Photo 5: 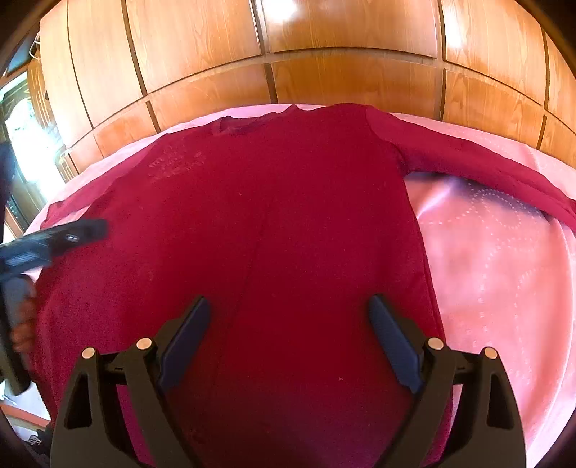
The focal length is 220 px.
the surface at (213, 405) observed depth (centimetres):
8
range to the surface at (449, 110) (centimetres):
37
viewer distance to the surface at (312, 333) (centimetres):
11
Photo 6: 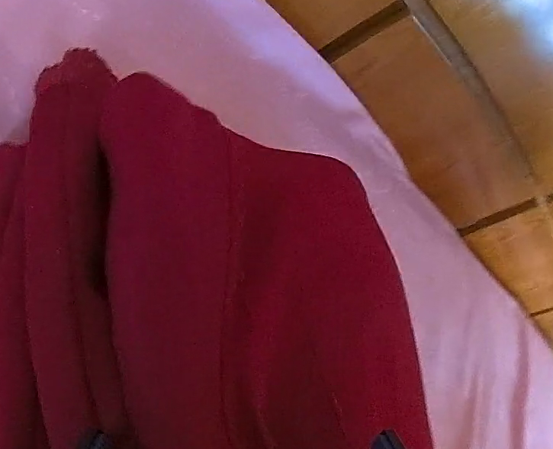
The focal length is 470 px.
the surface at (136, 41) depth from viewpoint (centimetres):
29
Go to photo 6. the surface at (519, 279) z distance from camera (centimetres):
87
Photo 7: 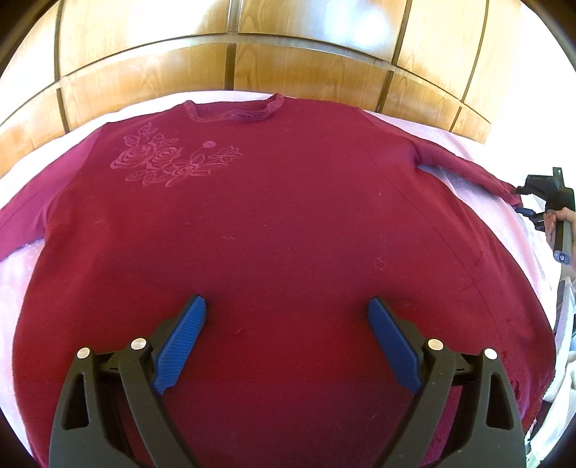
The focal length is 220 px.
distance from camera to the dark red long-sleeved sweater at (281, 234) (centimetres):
14
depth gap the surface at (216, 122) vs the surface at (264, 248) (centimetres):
9
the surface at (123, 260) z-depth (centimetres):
12
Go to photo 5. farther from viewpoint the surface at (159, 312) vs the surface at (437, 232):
surface at (437, 232)
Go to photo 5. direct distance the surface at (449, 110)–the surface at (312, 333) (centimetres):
60
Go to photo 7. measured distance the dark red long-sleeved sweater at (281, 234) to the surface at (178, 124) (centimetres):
20
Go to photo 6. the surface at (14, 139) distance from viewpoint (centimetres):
20
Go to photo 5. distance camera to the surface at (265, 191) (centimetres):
20
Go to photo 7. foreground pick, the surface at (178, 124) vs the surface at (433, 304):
surface at (433, 304)
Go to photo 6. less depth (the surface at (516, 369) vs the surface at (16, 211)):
surface at (16, 211)
